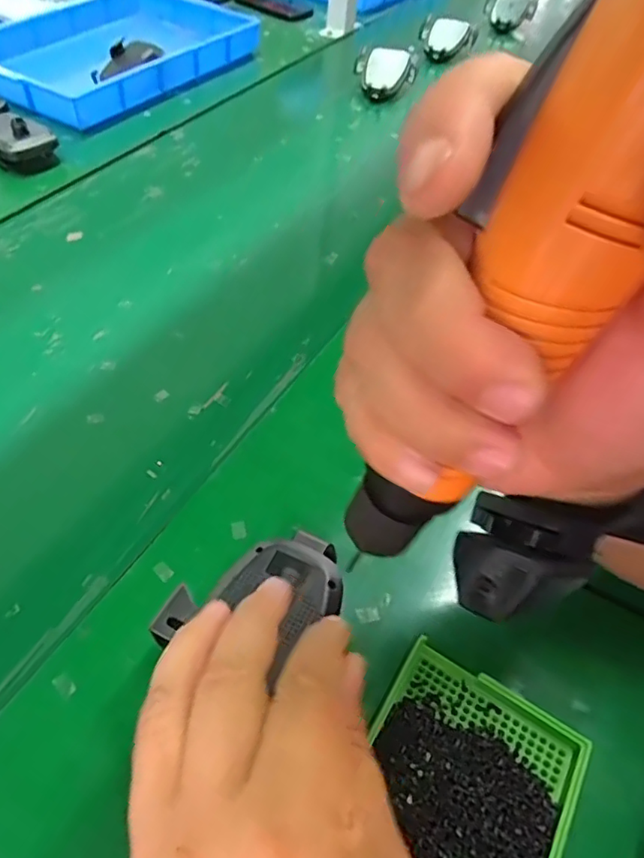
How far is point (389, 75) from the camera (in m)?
0.774
